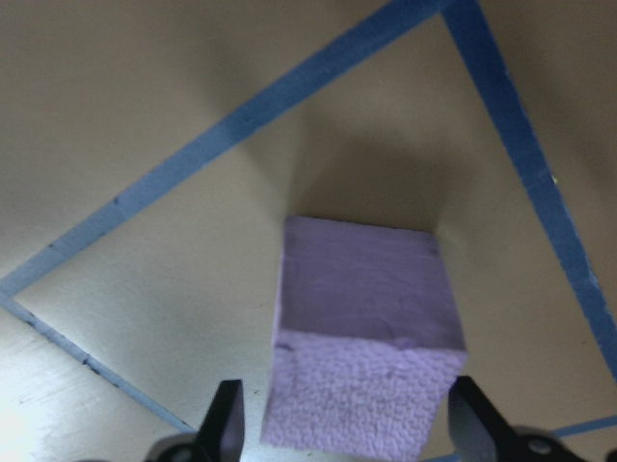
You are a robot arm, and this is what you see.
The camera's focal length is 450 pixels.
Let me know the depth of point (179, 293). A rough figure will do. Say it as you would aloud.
twenty-one centimetres
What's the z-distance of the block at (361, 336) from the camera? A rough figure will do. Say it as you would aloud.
thirteen centimetres
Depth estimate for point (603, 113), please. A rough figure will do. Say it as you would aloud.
fourteen centimetres
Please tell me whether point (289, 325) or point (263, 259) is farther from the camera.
point (263, 259)
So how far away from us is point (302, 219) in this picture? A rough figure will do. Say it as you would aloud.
seventeen centimetres
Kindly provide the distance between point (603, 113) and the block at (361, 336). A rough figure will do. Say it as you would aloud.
ten centimetres
